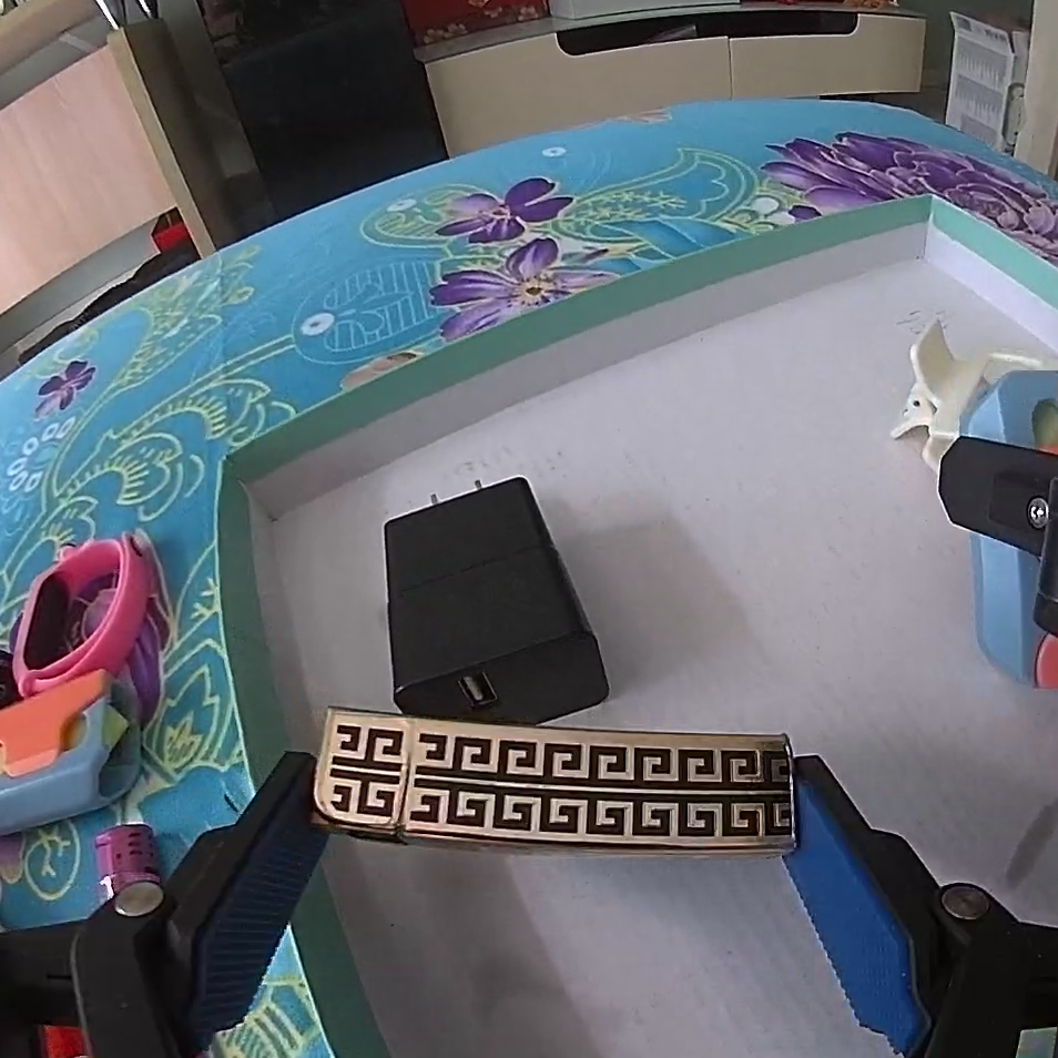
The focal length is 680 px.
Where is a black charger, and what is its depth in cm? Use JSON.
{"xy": [491, 637], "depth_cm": 13.4}
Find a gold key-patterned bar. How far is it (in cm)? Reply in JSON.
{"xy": [394, 776], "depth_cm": 10.3}
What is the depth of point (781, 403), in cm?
19.8
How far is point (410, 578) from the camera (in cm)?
14.9
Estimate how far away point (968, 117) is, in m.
1.14
